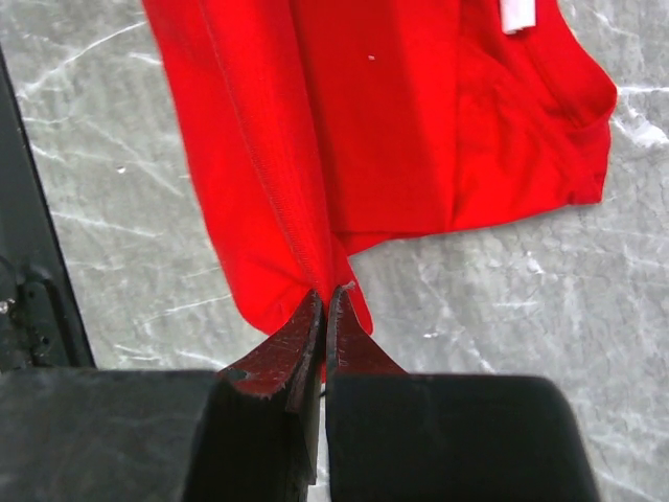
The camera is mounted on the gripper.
how far is it the spot at pixel [540, 363] to the spot at pixel [28, 388]
Options: 51 cm | 31 cm
31 cm
how far is it the spot at pixel [440, 35] to the spot at pixel [635, 198]
Options: 16 cm | 35 cm
16 cm
how far is it the spot at pixel [201, 312] to the spot at pixel [453, 140]
Options: 13 cm | 38 cm | 22 cm | 8 cm
22 cm
Looking at this photo, what's the depth of the spot at pixel [201, 312]?
Options: 19 cm | 53 cm | 87 cm | 32 cm
32 cm
Please verify whether the lens is less than 41 cm from the spot at pixel [440, 35].
Options: No | Yes
Yes
Which object lies further away from the lens, the spot at pixel [635, 198] or the spot at pixel [28, 388]?
Options: the spot at pixel [28, 388] | the spot at pixel [635, 198]
the spot at pixel [635, 198]
what is distance of the spot at pixel [453, 140] to the camera
Options: 13 cm | 51 cm | 6 cm | 26 cm
26 cm
How much distance separates the camera from the spot at pixel [506, 113]?
Options: 25 cm | 50 cm
25 cm
